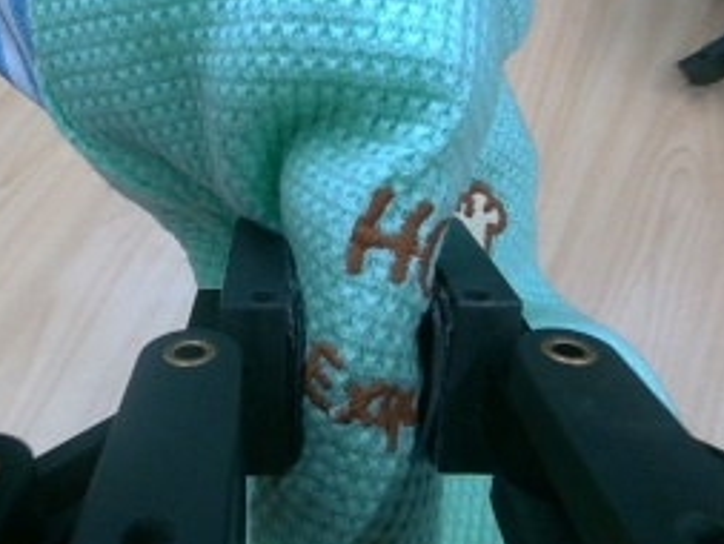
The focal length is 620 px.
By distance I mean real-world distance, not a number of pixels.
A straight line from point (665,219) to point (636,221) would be 0.5 inches long.
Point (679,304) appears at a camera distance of 10.8 inches.
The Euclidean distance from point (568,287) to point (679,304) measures 1.8 inches.
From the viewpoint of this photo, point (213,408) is 2.5 inches away.
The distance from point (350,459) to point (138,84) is 2.4 inches.
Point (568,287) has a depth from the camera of 10.9 inches.
